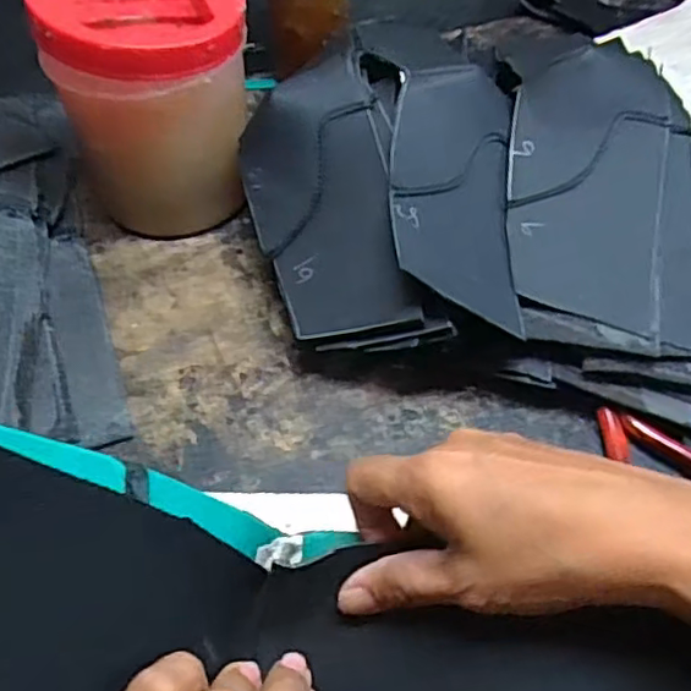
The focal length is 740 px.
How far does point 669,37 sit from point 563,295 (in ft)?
1.081

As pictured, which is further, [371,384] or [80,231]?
[80,231]

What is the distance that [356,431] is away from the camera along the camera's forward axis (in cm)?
39.9

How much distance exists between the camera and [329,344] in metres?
0.404

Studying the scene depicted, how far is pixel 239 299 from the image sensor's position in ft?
1.530

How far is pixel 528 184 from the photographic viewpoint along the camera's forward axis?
431 mm

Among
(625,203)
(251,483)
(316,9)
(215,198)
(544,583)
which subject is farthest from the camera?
(316,9)

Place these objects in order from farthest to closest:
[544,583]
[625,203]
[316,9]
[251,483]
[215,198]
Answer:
[316,9]
[215,198]
[625,203]
[251,483]
[544,583]

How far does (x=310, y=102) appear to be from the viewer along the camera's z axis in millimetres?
426

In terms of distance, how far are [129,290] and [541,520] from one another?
1.028 ft

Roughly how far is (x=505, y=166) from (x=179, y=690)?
33.1 cm

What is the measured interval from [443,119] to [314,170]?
0.079 metres

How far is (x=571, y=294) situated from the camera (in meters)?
0.400

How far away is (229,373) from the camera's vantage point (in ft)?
1.398

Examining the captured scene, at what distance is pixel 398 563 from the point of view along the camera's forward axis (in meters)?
0.284

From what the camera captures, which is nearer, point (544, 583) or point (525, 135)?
point (544, 583)

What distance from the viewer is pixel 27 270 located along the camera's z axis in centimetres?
44.9

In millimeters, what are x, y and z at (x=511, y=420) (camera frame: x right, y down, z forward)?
(91, 41, 405)

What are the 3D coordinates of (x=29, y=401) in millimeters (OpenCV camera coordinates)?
(-171, 30, 398)

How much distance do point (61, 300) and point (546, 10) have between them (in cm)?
49.8

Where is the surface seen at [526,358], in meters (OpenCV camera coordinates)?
(0.096, 0.007, 0.397)

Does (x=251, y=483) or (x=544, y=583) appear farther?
(x=251, y=483)

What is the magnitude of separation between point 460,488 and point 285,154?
24.7 cm
